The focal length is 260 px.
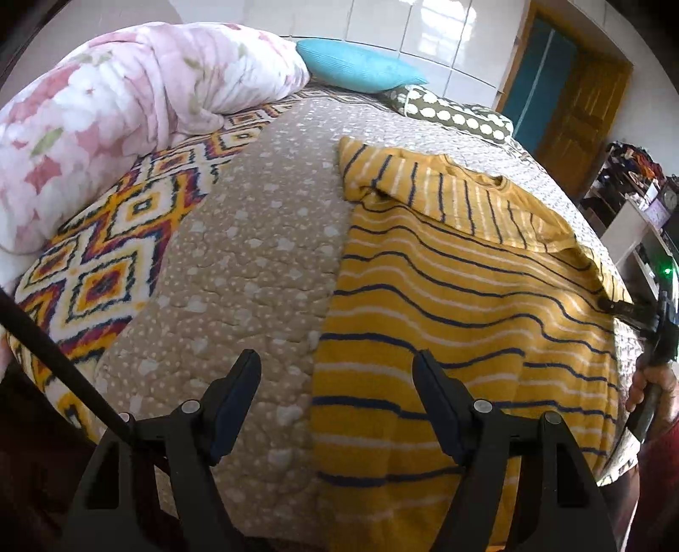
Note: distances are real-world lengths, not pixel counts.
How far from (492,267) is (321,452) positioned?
0.799ft

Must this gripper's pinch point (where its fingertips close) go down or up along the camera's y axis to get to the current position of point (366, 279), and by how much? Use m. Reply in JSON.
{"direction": "up", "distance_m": 0.038}

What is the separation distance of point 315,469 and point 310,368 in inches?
2.52

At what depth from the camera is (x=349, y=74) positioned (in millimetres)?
597

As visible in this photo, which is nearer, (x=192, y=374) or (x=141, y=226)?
(x=192, y=374)

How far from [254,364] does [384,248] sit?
150 mm

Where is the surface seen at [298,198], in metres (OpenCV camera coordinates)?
(-0.045, -0.095, 0.276)

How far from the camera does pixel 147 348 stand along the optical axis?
0.137 metres

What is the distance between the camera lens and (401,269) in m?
0.197

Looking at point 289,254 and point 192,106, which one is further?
point 192,106

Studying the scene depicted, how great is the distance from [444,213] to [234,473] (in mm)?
318

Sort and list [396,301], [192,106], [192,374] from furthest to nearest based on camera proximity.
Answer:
[192,106]
[396,301]
[192,374]

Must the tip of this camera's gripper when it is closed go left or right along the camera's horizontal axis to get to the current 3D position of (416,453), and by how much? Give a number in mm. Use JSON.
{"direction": "right", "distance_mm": 44}

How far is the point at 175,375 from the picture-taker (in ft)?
0.433

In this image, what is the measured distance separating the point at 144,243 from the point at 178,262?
0.225 feet

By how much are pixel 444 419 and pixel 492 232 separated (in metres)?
0.281

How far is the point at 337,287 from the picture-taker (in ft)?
0.654

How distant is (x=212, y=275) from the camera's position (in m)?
0.194

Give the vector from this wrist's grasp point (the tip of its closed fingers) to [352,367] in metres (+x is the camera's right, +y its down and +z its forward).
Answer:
(0.009, 0.013, 0.012)

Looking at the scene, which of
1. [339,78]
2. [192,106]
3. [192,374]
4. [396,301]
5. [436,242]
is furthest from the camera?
[339,78]

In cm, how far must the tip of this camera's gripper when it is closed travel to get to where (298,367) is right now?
4.1

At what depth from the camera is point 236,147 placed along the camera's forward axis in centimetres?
35.8

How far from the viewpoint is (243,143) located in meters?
0.371

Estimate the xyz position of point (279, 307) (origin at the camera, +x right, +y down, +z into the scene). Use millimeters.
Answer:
(-43, 17, 186)

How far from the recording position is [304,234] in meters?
0.242

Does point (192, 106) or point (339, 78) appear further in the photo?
point (339, 78)

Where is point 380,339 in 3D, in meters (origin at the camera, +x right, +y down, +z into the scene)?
(0.026, 0.034, 0.154)
